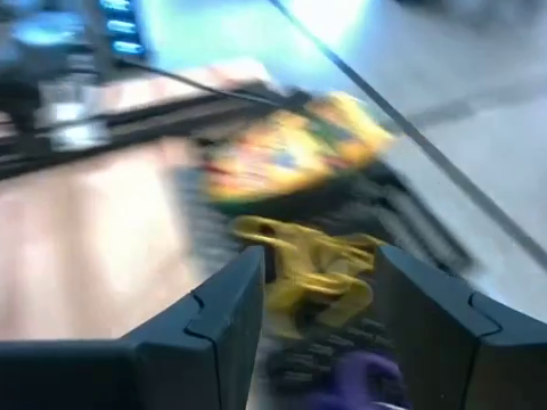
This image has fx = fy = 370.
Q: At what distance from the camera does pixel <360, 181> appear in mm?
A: 308 millimetres.
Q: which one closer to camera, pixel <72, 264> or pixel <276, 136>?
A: Pixel <276, 136>.
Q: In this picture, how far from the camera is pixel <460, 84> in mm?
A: 2175 millimetres.
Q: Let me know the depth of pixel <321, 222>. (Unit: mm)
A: 306 millimetres.
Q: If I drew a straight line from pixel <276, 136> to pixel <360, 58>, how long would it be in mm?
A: 2226 millimetres.
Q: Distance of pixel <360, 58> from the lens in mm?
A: 2317 millimetres.
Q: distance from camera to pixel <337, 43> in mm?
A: 2431 millimetres.
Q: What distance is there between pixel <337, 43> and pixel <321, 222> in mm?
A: 2414 millimetres.
